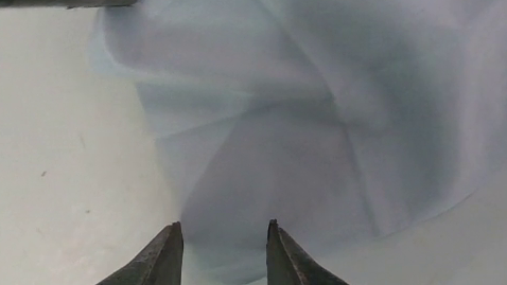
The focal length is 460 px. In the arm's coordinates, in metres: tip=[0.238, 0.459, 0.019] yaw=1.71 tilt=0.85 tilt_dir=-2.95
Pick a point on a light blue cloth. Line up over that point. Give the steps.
Light blue cloth: pixel (344, 84)
Where the gripper would land: (223, 236)
Offset right in the image ≈ 0.038 m
Offset up in the image ≈ 0.050 m
Image right, in the arm's axes = (cos(yaw), sin(yaw)) = (cos(1.71), sin(1.71)) = (-0.139, 0.990)
Image up, in the arm's axes = (-sin(yaw), cos(yaw)) = (-0.990, -0.139)
Move = offset right * image right + offset up * image up = 0.038 * (-0.139, 0.990) + 0.050 * (-0.990, -0.139) = (-0.055, 0.031) m
New position = tip + move = (0.238, 0.459) + (-0.055, 0.031) = (0.183, 0.490) m
Distance to move = sqrt((-0.055)^2 + 0.031^2) = 0.063 m
Already lined up (within 0.02 m)? 0.063 >= 0.02, so no
